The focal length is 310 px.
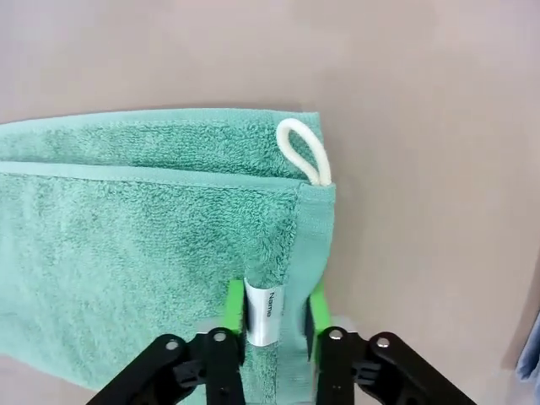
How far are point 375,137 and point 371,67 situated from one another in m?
0.035

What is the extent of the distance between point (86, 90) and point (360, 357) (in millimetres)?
182

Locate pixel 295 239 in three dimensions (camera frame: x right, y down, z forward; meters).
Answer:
(0.011, 0.014, 0.130)

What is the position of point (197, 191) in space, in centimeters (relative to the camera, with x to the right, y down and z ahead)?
(-3.5, -0.8, 14.3)

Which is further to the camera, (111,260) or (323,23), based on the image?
(111,260)

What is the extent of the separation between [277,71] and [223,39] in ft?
0.104

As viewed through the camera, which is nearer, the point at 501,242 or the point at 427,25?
the point at 427,25

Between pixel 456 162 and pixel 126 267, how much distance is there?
184mm

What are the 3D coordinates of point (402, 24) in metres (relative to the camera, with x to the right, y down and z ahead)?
(0.067, -0.094, 0.127)

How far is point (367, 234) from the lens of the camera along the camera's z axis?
14.9 cm

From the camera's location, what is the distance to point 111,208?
0.147 meters

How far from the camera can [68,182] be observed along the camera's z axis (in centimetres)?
14.6

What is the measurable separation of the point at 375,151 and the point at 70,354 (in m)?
0.239

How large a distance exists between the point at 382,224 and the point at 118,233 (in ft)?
0.451

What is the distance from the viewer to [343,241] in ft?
0.492

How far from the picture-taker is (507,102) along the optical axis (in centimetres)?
13.0

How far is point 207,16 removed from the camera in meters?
0.130

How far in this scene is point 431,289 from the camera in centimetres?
15.4

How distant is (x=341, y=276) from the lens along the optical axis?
15.4cm

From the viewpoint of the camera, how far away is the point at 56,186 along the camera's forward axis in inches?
5.77
